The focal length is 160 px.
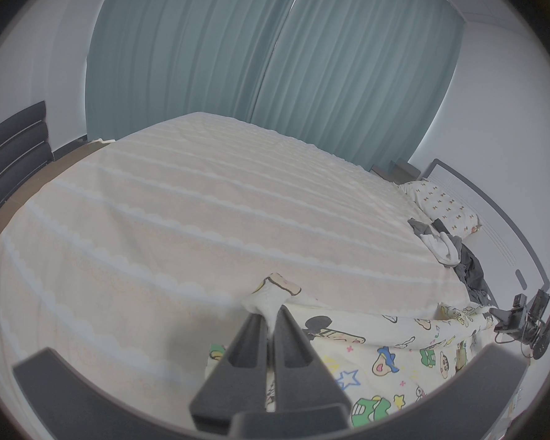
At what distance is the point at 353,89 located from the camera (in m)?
0.99

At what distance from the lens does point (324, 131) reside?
3.987 ft

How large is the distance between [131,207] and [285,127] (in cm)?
126.8

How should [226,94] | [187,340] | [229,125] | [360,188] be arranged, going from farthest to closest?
[226,94]
[229,125]
[360,188]
[187,340]

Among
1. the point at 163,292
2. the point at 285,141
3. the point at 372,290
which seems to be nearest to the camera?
the point at 163,292

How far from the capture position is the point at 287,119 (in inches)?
44.70

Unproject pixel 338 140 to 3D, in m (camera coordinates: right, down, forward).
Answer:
(0.562, -0.699, 1.273)

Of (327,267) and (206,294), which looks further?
(327,267)

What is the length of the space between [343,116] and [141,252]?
152.2cm

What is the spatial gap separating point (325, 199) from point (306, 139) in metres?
1.05

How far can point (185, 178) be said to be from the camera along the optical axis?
27.7 centimetres

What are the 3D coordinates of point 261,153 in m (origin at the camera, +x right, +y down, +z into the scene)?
(-0.045, -0.228, 0.522)

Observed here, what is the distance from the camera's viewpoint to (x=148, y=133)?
0.39 meters

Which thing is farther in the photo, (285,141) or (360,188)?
(285,141)

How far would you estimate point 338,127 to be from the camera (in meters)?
1.20

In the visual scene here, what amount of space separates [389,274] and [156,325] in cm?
36.9

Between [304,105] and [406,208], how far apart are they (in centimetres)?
101.1

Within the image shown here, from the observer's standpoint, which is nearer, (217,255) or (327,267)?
(217,255)

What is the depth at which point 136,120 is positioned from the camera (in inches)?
38.64

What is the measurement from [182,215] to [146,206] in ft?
0.19

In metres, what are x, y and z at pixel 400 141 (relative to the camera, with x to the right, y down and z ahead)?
(1.332, -0.822, 1.330)

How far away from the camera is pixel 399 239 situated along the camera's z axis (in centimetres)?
40.5

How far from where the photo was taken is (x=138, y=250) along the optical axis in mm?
144
